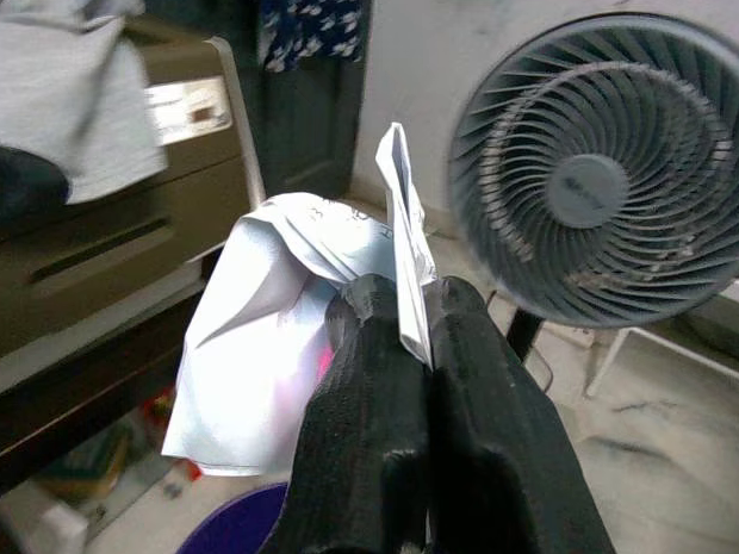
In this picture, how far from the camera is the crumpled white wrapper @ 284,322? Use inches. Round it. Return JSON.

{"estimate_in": 5}

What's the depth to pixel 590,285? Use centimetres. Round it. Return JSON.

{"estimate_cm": 40}

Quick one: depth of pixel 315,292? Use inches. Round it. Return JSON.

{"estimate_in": 5}

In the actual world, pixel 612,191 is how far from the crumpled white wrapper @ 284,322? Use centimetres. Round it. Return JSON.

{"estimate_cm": 33}

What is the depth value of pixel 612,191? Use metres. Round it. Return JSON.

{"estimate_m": 0.37}

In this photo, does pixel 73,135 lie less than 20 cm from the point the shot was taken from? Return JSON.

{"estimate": false}

